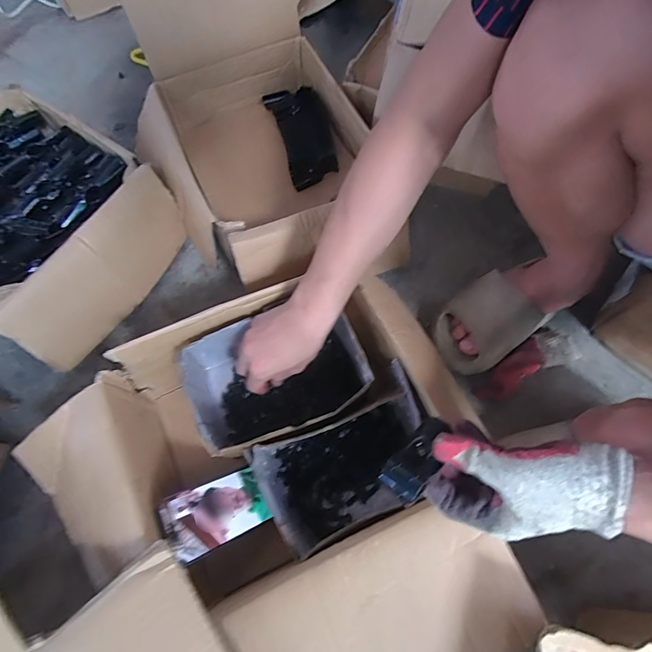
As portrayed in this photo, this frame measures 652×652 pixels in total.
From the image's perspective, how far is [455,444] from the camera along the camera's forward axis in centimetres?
33.1

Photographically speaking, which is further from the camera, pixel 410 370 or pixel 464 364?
pixel 464 364

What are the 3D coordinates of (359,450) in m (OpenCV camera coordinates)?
(0.045, 0.164, 0.529)

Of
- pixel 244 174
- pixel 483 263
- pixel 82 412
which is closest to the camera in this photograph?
pixel 82 412

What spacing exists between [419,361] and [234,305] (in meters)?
0.233

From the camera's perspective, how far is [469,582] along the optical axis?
364mm

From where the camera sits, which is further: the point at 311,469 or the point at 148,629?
the point at 311,469

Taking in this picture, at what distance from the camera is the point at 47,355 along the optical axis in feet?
1.815

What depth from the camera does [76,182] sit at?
62.5 centimetres

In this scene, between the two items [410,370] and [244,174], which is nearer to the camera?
[410,370]

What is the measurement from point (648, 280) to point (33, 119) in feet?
3.167

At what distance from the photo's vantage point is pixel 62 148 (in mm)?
663

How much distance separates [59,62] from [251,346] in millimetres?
1017

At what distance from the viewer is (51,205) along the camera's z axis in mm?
614

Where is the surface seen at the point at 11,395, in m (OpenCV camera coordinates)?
(-0.462, 0.102, 0.590)

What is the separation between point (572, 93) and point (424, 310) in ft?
1.295

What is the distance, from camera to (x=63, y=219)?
59.8 cm

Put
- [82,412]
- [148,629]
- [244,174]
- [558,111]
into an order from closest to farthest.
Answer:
1. [558,111]
2. [148,629]
3. [82,412]
4. [244,174]

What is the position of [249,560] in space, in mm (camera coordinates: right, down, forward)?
(-93, 285, 487)

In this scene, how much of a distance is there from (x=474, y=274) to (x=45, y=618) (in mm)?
732

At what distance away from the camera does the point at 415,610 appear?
1.169ft

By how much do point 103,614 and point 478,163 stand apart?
68.8cm

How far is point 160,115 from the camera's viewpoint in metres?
0.658
